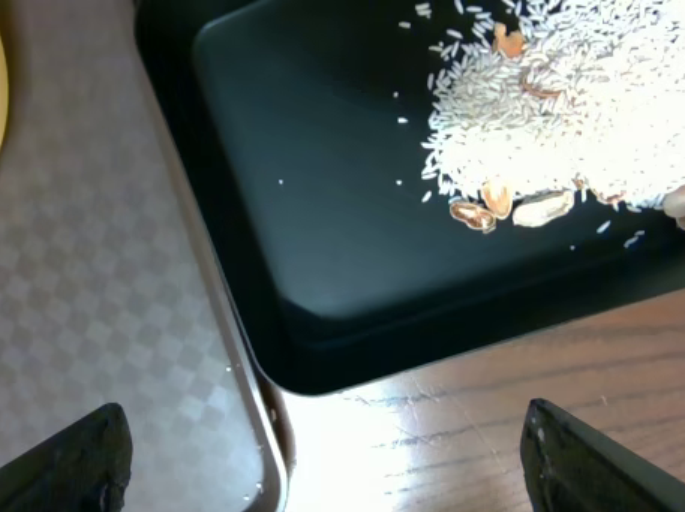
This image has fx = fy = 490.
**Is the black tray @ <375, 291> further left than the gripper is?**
no

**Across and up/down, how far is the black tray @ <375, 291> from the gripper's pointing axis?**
Right 2.8 centimetres, down 3.9 centimetres.

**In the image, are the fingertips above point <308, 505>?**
Yes.

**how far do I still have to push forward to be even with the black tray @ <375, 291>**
Approximately 14.2 centimetres.

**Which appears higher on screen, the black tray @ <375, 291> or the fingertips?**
The black tray @ <375, 291>.

